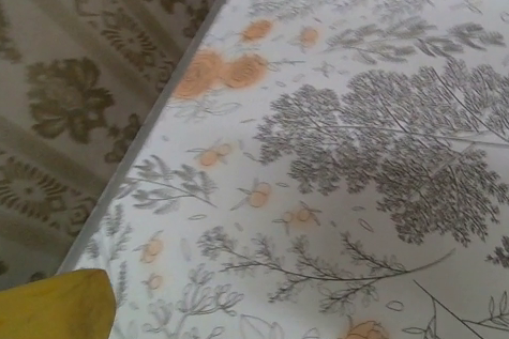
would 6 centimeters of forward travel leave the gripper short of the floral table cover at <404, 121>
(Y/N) Y
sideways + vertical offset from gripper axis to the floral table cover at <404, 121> right: 4.8 centimeters, down: 2.1 centimeters
